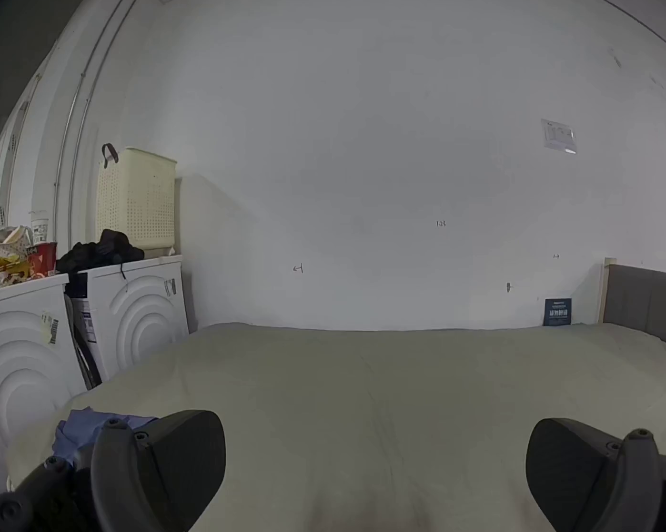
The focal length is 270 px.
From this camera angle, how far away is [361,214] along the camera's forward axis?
3.847ft

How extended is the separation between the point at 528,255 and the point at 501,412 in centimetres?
88.4

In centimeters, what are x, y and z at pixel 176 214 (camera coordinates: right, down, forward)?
(-88.9, -29.8, 136.9)

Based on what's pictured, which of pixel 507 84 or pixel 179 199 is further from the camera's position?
pixel 179 199

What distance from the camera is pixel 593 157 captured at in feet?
2.954

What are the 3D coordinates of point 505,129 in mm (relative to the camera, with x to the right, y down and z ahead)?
(784, -681, 1007)

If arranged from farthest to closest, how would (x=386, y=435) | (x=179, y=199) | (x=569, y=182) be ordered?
(x=179, y=199) → (x=569, y=182) → (x=386, y=435)

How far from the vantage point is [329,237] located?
1.206 meters

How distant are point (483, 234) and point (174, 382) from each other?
1.297 meters

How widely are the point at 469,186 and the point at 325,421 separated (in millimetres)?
1088

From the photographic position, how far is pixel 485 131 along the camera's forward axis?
1.031 metres

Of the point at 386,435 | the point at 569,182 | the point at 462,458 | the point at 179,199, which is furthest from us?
the point at 179,199

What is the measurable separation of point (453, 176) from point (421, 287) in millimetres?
522

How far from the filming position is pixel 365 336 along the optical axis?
105.8 cm

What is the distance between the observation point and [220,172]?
1.296 meters

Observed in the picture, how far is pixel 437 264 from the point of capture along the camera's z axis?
1.121 m

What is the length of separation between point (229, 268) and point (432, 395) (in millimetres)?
1110

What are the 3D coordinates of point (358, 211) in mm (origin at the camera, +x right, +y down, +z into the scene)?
(106, -241, 1175)

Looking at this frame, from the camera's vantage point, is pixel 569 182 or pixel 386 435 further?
pixel 569 182

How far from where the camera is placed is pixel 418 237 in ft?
3.709

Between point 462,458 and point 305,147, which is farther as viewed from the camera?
point 305,147

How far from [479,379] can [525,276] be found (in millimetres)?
713

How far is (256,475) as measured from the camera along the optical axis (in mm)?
349
